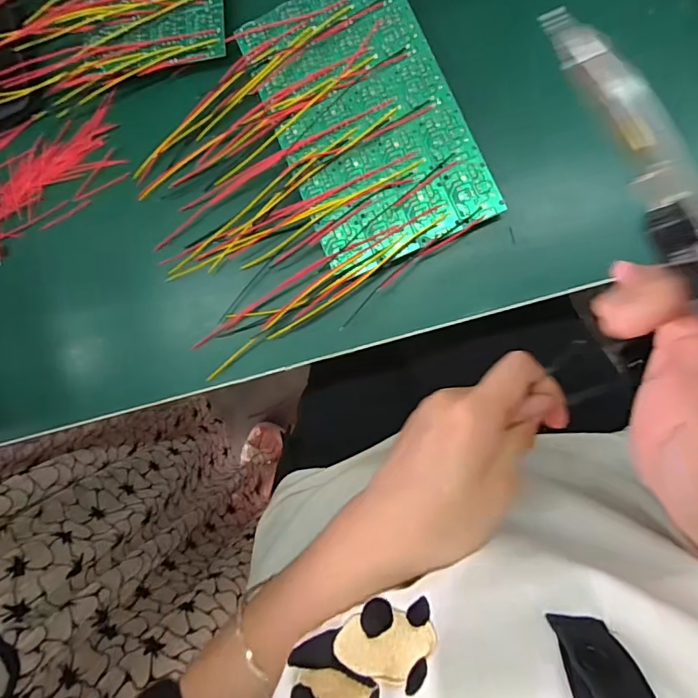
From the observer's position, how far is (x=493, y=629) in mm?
215

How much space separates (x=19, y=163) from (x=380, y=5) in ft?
0.882

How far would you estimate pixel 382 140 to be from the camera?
27.2cm

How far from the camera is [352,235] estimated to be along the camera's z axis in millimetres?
278

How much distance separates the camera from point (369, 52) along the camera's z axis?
26.8 cm

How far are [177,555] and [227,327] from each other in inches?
15.62

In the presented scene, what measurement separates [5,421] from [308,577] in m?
0.242

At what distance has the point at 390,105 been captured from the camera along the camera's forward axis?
0.270 m

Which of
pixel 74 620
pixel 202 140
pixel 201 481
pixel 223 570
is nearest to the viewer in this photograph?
pixel 202 140

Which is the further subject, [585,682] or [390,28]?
[390,28]

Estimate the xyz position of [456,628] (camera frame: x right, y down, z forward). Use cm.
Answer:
(4.2, 10.7, 21.5)

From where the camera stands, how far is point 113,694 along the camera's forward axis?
1.293ft

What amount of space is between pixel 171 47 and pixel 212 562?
0.538 metres

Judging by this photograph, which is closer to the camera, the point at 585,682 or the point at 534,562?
the point at 585,682

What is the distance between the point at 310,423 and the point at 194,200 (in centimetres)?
25.0

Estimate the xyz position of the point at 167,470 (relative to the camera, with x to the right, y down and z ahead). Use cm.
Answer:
(-22.1, 14.0, 60.9)

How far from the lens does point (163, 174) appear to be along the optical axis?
1.007ft

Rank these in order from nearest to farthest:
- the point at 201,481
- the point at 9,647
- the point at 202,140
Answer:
the point at 202,140, the point at 9,647, the point at 201,481

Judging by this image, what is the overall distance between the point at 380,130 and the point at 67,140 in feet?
0.721

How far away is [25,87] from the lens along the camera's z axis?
31.1 centimetres

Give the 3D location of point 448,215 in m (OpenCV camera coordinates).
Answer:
(0.055, -0.076, 0.269)

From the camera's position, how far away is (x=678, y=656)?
0.669 feet

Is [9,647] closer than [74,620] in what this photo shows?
Yes
